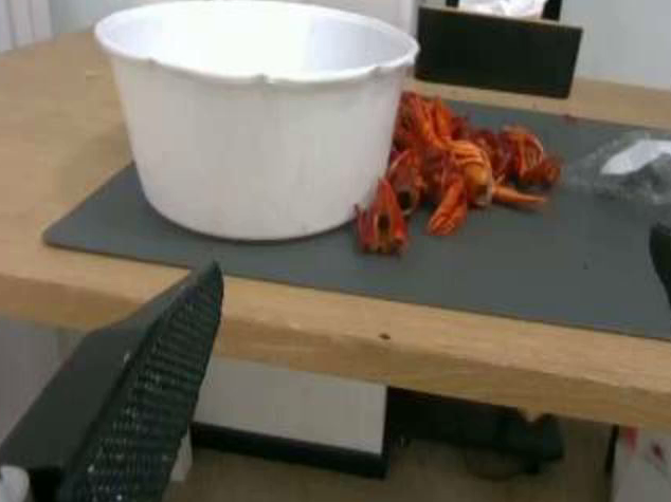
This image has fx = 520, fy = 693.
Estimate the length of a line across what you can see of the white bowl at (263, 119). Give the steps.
Physical size ≈ 17.6 cm
Edges: (125, 119), (394, 119)
Apparent size = 394 − 125 = 269 px
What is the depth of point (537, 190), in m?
0.463
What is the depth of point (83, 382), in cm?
7.9
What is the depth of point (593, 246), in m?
0.388
